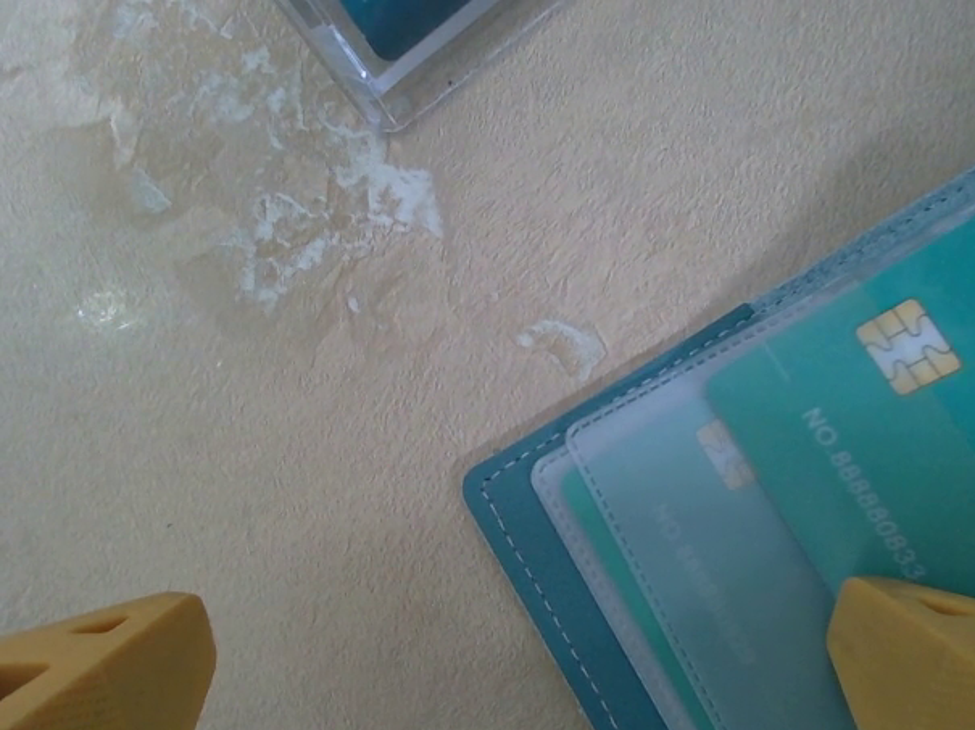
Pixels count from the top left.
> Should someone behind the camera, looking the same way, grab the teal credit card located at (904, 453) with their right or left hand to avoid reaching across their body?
right
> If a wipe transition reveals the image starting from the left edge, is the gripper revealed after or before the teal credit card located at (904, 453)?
before
